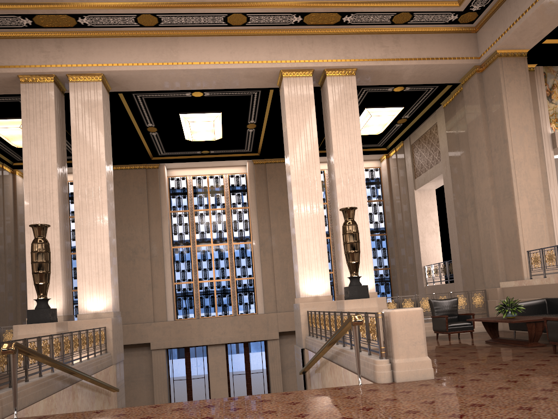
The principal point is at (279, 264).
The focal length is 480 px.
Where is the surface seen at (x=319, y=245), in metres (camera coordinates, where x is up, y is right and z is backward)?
(0.44, 0.92, -10.86)

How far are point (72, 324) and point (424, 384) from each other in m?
7.48

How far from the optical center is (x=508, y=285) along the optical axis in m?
10.8

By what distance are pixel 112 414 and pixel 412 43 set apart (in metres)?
10.6

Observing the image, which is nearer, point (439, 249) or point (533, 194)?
point (533, 194)

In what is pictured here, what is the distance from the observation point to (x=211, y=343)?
1661 cm

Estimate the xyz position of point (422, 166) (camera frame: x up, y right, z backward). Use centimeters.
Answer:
(320, 467, -1568)

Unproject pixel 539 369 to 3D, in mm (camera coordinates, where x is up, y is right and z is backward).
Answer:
(-1201, 3003, -5529)

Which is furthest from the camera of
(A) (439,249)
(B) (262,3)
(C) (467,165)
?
(A) (439,249)

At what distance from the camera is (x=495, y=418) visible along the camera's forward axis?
3566mm

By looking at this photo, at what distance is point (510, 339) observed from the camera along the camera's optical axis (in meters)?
8.14

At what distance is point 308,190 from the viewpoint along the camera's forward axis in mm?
10943

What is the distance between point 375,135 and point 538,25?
6.81m

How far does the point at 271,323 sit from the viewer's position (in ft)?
55.5

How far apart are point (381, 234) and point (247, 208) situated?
5311 mm

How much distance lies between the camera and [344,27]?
1110 centimetres

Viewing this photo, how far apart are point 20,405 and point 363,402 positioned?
3888 millimetres

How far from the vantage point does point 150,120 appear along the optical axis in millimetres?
13820

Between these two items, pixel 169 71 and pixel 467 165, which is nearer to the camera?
pixel 169 71

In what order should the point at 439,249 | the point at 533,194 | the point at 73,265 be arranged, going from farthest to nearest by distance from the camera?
1. the point at 73,265
2. the point at 439,249
3. the point at 533,194

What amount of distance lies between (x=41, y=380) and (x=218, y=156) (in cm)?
1247

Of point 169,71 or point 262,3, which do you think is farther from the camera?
point 169,71

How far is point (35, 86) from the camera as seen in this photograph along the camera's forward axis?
10.5 metres
